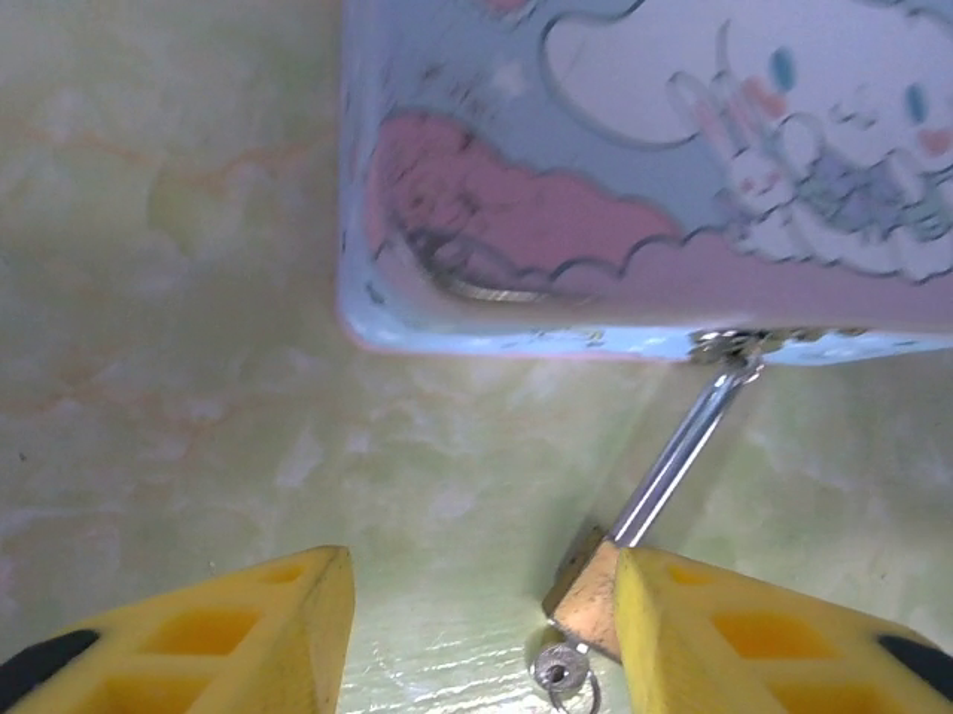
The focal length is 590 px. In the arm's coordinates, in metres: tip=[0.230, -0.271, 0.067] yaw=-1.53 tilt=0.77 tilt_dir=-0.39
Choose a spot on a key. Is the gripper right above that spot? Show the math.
Key: at (559, 670)
Spot straight below the gripper: (402, 512)
Gap right in the image ≈ 0.044 m
Gap up in the image ≈ -0.041 m
Image right, in the arm's axes = (cos(yaw), sin(yaw)) = (cos(-1.53), sin(-1.53)) = (0.041, -0.999)
Image up, in the arm's axes = (-sin(yaw), cos(yaw)) = (0.999, 0.041)
Move = gap right * image right + gap up * image up = 0.044 * (0.041, -0.999) + (-0.041) * (0.999, 0.041) = (-0.039, -0.046) m
New position = tip + move = (0.230, -0.271) + (-0.039, -0.046) = (0.191, -0.317) m
Distance to move = sqrt((-0.039)^2 + (-0.046)^2) = 0.060 m
Lined up (within 0.02 m)? 0.060 >= 0.02, so no
